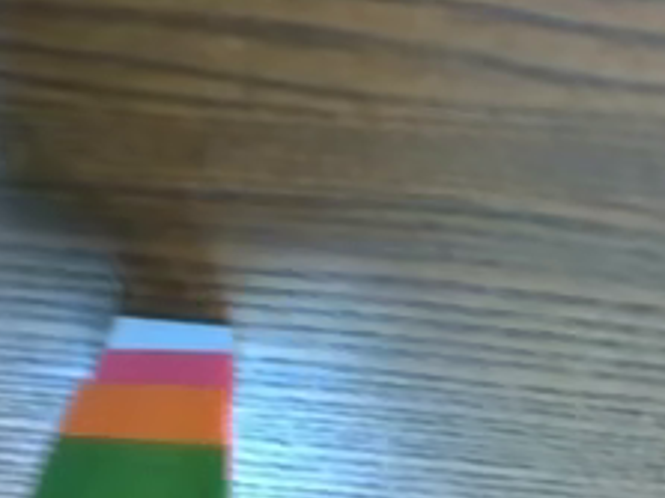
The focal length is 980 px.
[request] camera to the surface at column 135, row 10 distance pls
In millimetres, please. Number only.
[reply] 202
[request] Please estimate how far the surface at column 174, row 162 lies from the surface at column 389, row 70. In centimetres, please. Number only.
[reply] 4.8
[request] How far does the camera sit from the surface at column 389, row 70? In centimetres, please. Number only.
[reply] 21.0
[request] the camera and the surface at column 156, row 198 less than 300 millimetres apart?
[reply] Yes
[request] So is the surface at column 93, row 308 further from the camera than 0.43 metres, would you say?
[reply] No
